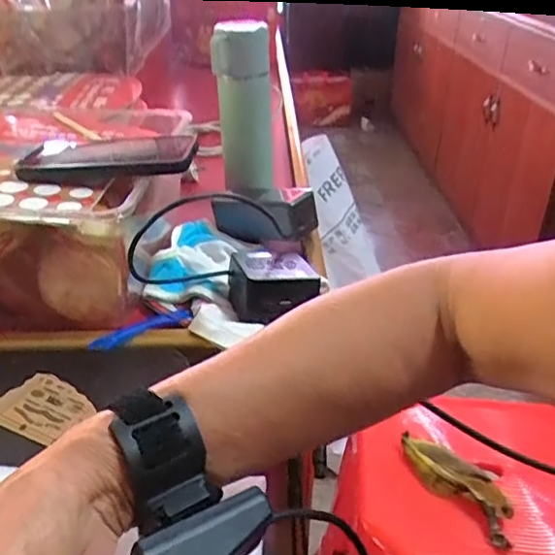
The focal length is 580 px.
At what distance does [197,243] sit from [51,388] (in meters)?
0.322

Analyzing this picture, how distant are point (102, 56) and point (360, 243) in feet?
2.018

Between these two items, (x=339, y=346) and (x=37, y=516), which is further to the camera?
(x=339, y=346)

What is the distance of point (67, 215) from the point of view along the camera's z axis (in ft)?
1.590

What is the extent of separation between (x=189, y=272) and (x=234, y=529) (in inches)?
15.79

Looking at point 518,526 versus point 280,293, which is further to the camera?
point 518,526

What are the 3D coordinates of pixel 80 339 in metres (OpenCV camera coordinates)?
(-0.182, 0.057, 0.537)

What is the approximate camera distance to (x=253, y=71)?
2.491 ft

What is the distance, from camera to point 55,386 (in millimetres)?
451

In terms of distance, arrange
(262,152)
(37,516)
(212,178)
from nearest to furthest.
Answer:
(37,516), (262,152), (212,178)

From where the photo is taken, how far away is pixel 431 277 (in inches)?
13.00

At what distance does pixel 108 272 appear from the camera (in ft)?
1.764

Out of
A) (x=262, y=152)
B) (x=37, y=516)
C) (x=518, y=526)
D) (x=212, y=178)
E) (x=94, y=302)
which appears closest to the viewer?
(x=37, y=516)

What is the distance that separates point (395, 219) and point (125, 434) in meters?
2.401

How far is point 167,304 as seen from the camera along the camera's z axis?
61.2 cm

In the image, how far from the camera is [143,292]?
0.614 m

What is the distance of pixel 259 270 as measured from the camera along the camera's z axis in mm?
569

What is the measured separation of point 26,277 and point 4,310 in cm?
4.2

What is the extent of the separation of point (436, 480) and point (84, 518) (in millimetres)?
546

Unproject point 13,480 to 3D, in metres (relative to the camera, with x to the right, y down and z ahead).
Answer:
(-0.108, 0.083, 0.237)

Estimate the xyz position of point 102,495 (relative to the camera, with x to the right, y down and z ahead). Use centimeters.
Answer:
(-7.6, 9.4, 25.2)

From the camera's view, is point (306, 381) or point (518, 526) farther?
point (518, 526)

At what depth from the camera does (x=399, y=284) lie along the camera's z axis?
32.6 centimetres
